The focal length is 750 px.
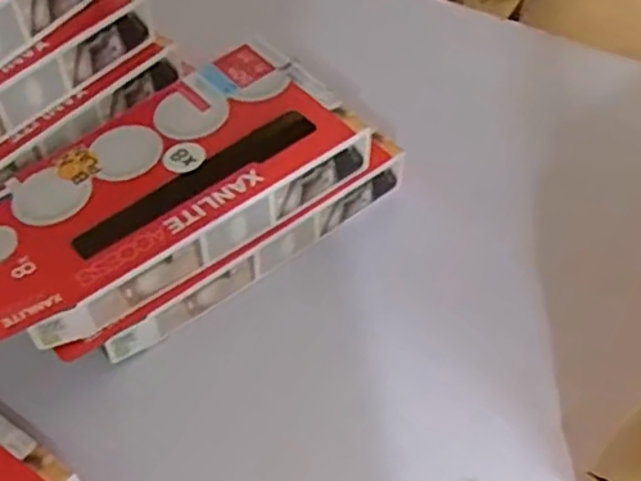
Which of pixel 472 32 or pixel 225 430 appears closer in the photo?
pixel 225 430

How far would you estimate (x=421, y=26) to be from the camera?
104.2cm

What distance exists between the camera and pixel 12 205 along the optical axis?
67.8 cm

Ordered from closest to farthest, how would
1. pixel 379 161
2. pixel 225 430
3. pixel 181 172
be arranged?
1. pixel 225 430
2. pixel 181 172
3. pixel 379 161

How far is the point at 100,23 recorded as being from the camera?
0.767 metres

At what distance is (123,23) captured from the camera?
2.581 ft

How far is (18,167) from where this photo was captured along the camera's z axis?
71.9 cm

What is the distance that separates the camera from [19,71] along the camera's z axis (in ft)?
2.358

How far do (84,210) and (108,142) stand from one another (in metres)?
0.086

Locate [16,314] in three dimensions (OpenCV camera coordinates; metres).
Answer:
(-0.243, 0.059, 0.587)

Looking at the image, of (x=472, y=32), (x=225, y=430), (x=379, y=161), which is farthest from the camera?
(x=472, y=32)

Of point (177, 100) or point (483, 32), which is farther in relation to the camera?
point (483, 32)

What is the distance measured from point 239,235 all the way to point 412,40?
47.6cm

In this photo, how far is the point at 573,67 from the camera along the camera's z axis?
1.013 metres

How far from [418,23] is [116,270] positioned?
0.616m

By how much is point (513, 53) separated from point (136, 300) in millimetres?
647

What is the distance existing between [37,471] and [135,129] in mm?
333

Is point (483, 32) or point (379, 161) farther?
point (483, 32)

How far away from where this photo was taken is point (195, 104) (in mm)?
744

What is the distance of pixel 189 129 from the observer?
723 millimetres

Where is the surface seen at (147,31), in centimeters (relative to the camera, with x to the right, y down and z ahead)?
(-18.9, -22.8, 81.1)

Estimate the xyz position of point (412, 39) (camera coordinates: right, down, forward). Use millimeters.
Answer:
(125, -273, 1028)

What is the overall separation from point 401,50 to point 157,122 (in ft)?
1.358
